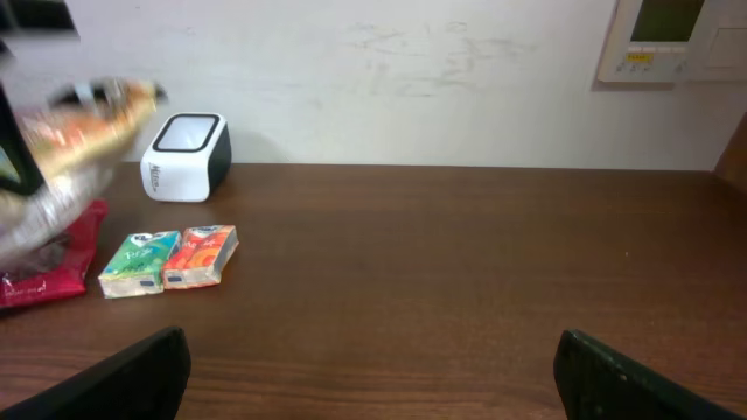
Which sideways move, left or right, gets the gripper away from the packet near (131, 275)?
right
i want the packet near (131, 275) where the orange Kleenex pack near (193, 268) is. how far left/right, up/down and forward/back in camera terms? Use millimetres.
53 to the right, 5 up, 8 forward
